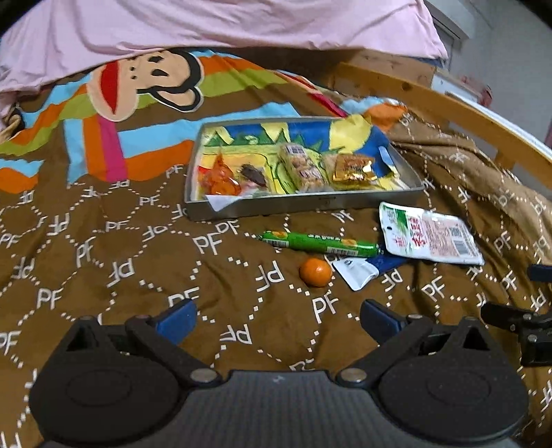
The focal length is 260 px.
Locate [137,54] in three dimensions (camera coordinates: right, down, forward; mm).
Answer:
(-378, -494, 467)

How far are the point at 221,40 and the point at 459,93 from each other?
0.728 metres

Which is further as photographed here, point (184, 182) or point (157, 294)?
point (184, 182)

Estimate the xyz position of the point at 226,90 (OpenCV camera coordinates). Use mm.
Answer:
(-127, -352, 523)

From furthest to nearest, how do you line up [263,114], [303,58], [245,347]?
[303,58]
[263,114]
[245,347]

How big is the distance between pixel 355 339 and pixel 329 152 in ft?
1.150

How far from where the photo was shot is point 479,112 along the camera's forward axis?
376mm

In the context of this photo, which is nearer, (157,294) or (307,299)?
(157,294)

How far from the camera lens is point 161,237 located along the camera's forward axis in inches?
10.29

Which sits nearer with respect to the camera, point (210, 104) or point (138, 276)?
point (138, 276)

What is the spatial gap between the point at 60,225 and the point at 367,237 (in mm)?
399

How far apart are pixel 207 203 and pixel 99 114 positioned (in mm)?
362

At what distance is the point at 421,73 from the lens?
48.9cm

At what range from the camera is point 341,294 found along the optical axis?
26.1cm

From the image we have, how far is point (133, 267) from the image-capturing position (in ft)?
0.724

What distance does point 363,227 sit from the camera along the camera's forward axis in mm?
323

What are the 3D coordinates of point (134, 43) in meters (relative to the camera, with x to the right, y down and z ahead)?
(-0.391, -0.529, 0.451)

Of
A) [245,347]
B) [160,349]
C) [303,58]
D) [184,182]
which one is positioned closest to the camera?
[160,349]

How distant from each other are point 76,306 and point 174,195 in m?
0.218

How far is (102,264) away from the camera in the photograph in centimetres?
21.7

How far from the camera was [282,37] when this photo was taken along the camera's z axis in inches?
22.69

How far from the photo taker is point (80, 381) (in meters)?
0.044

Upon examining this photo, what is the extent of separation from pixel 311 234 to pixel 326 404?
0.269 m
